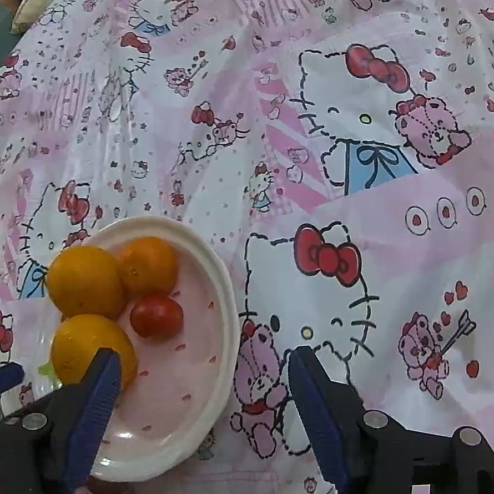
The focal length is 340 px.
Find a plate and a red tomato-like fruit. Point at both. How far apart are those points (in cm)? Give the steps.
Plate: at (161, 420), depth: about 22.0 cm
Red tomato-like fruit: at (157, 317), depth: about 22.4 cm
Difference in the image plane: about 7.3 cm
Depth difference = 22.4 - 22.0 = 0.4 cm
Distance = sqrt(difference in the image plane^2 + depth difference^2) = sqrt(7.3^2 + 0.4^2) = 7.3 cm
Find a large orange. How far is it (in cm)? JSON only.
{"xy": [84, 282], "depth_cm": 23.5}
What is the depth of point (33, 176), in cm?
37.2
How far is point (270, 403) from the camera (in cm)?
18.6
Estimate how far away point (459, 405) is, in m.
0.136
